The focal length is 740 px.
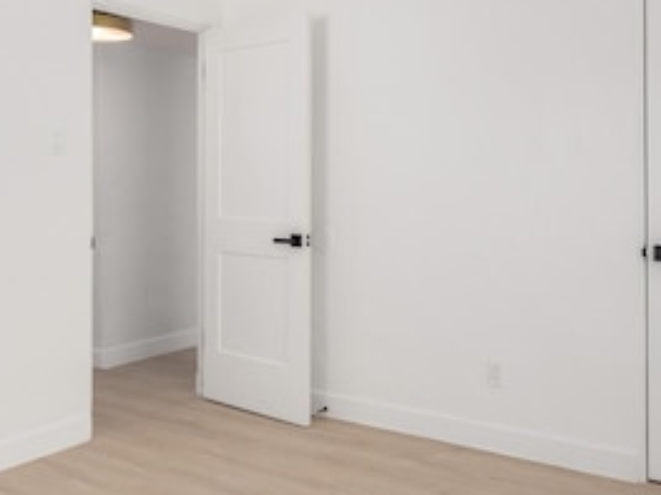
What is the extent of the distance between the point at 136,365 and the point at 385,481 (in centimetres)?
265

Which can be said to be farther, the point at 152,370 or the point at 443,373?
the point at 152,370

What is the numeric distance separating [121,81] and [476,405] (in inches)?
136

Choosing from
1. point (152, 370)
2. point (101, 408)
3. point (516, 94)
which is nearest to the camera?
point (516, 94)

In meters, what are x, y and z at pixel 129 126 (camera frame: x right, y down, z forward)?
(-1.49, -0.91, 5.48)

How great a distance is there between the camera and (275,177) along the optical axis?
4072 mm

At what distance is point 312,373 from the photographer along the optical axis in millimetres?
4266

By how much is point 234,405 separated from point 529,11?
266 centimetres

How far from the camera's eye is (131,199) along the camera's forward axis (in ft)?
18.2

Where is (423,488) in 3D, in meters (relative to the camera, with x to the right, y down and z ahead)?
(0.39, 1.00, 3.24)

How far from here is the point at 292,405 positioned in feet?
13.3

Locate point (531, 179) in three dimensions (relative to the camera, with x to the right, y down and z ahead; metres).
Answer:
(0.94, -0.32, 3.44)

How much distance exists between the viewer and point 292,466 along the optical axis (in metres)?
3.48

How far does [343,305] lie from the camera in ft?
13.5

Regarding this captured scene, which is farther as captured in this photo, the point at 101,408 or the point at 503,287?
the point at 101,408

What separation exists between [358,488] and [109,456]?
47.8 inches

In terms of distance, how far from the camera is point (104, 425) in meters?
4.06

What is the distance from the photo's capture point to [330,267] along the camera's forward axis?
164 inches

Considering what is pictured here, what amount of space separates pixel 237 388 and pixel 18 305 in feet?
4.37

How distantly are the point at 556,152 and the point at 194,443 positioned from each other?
7.33ft

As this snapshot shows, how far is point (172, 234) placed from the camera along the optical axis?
19.2 feet

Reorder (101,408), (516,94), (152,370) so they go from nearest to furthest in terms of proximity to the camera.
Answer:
(516,94) < (101,408) < (152,370)
